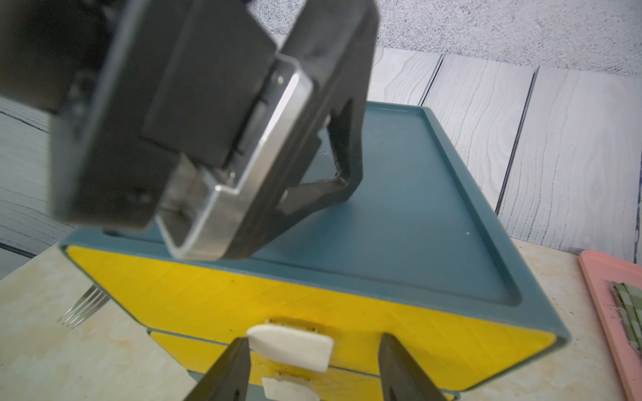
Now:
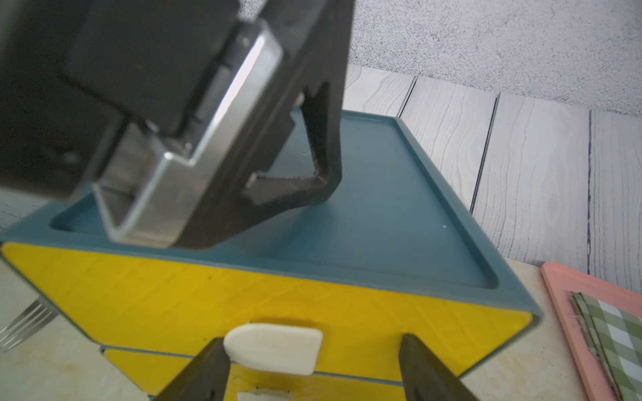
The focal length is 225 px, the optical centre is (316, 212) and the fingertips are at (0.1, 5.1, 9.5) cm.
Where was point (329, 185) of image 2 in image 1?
[350, 186]
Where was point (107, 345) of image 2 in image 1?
[152, 328]
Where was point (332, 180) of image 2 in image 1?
[353, 181]
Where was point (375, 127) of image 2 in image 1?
[400, 118]
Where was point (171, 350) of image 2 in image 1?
[203, 336]
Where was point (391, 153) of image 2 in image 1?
[416, 145]
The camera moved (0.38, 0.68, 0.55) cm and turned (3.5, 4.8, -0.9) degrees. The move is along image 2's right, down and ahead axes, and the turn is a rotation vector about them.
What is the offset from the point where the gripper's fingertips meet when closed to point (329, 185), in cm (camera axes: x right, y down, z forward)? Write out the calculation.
Match in image 1: (350, 186)
Lens distortion: small
Without the rotation = (350, 186) rotated by (-3.5, -4.8, 0.9) degrees = (331, 200)
Shift in y = 200 - 185 = 15 px
Pixels from centre = 200 - 212 = -12 px
Depth = (focal length · move down - pixels from centre · move ahead) / shift = (225 · 0.68 - (-12) · 0.55) / 15 = (153 - (-6.6)) / 15 = 159.6 / 15 = 10.6 cm
Right of the camera = (x - centre x) · depth / focal length = (329 - 316) · 10.6 / 225 = 0.6 cm
Down from the camera = (y - centre y) · depth / focal length = (185 - 212) · 10.6 / 225 = -1.3 cm
Offset = (right, down, depth) - fingertips = (0.6, -1.3, 10.6) - (0.1, 5.1, 9.5) = (0.5, -6.4, 1.1) cm
Between the fingers? no
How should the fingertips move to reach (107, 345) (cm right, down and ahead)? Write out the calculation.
Match in image 1: (152, 328)
Lens distortion: small
Without the rotation = (152, 328) rotated by (-3.5, -4.8, 0.9) degrees = (112, 352)
Shift in y = 352 - 345 = 7 px, too small to triangulate
Depth by eye ≈ 10.5 cm
Right of the camera ≈ -9.8 cm
Down from the camera ≈ 5.8 cm
Offset = (right, down, depth) - fingertips = (-9.8, 5.8, 10.5) - (0.1, 5.1, 9.5) = (-9.9, 0.7, 1.0) cm
Between the fingers? no
